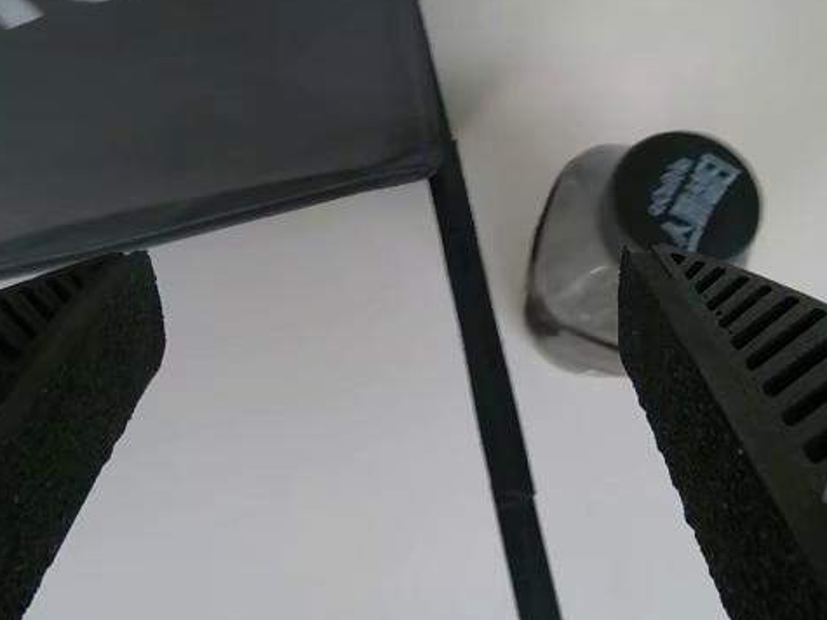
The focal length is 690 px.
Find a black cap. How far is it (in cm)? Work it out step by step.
Pixel: (683, 190)
Endpoints: (609, 188), (759, 199)
Span in pixels = √((759 − 609)² + (199 − 188)²) = 150 px
Actual span ≈ 3.8 cm
Depth = focal length × actual span / span in pixels = 690 × 3.8 / 150 = 17.5 cm
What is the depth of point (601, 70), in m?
0.37
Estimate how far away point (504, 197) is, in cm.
35.3
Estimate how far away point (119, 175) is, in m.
0.28
